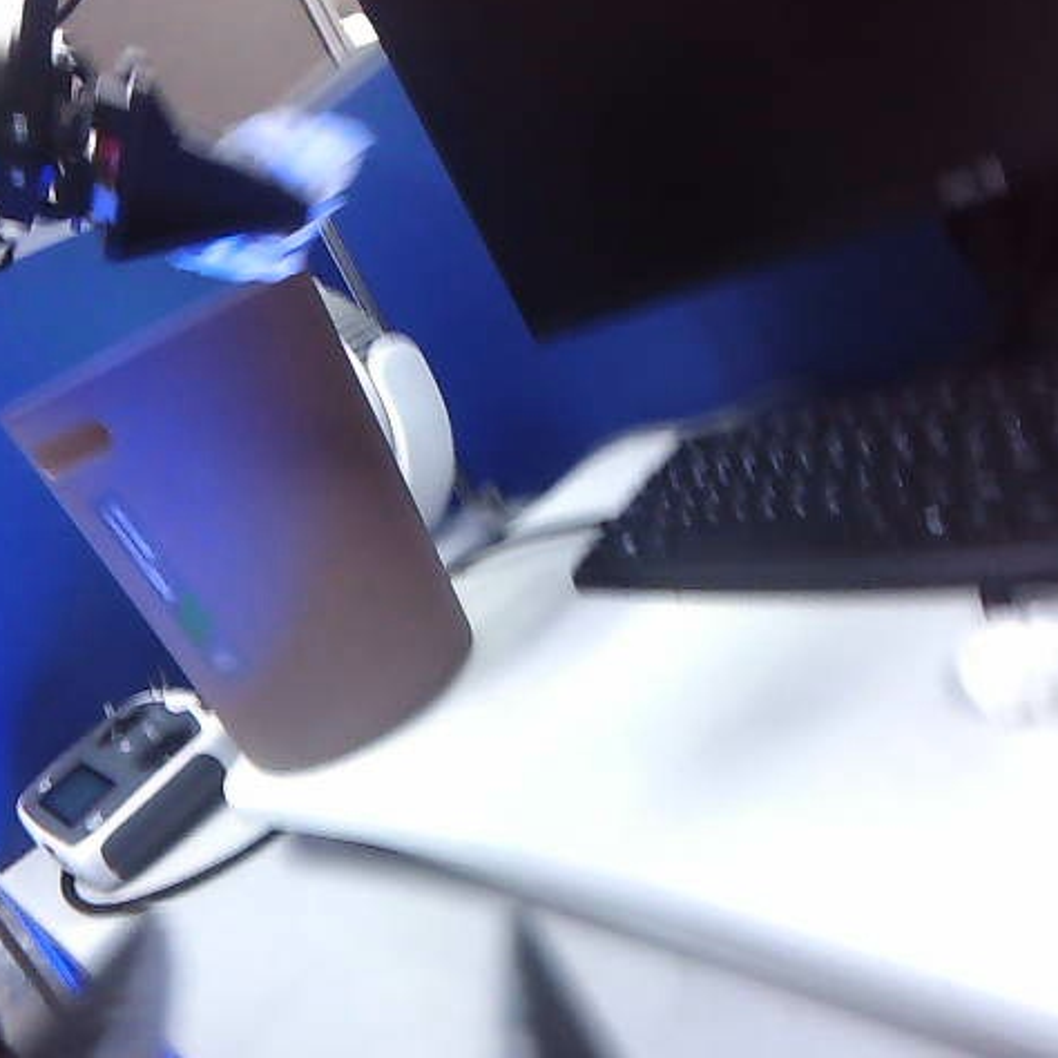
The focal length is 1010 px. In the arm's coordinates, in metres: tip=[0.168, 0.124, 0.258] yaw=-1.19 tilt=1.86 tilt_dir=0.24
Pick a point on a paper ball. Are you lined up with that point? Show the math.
Paper ball: pixel (1018, 668)
Spot straight below the gripper: below the picture
Error right in the picture ≈ 0.157 m
Error up in the picture ≈ 0.247 m
Picture right, in the arm's axes = (cos(yaw), sin(yaw)) = (cos(-1.19), sin(-1.19)) = (0.372, -0.928)
Picture up, in the arm's axes = (-sin(yaw), cos(yaw)) = (0.928, 0.372)
Move = error right × picture right + error up × picture up = 0.157 × (0.372, -0.928) + 0.247 × (0.928, 0.372) = (0.288, -0.054) m
Goal = tip + move = (0.168, 0.124) + (0.288, -0.054) = (0.456, 0.070) m
Length of the move = √(0.288² + (-0.054)²) = 0.293 m
Lined up (within 0.02 m)? 0.293 ≥ 0.02, so no
